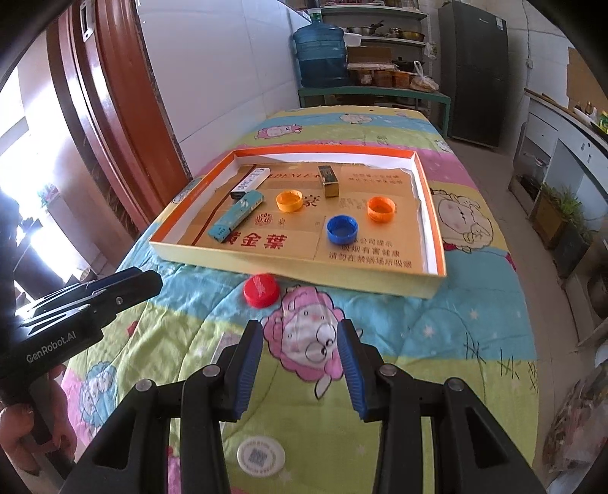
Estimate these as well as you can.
please estimate depth for the white round tag
Reply in plain English. Write "skip" for anything that's not in the picture.
The distance from the camera to the white round tag is 109 millimetres.
If I'm looking through this camera, how far away is the quilted tabletop located at [437, 327]? Reply in plain English. Write "skip" for anything that's not in the picture.
Measured from the camera, the quilted tabletop located at [437, 327] is 159 millimetres away.
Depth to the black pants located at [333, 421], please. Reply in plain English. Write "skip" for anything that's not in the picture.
skip
Please tell me the depth of the spot at [239, 313] as seen from the camera. Reply in plain English.
The spot at [239, 313] appears at a camera distance of 193 millimetres.
Do you see a red cap anywhere?
yes
Depth estimate for the tray located at [296, 271], please. Reply in plain English. Write "skip" for anything that's not in the picture.
In camera coordinates, the tray located at [296, 271] has a depth of 192 millimetres.
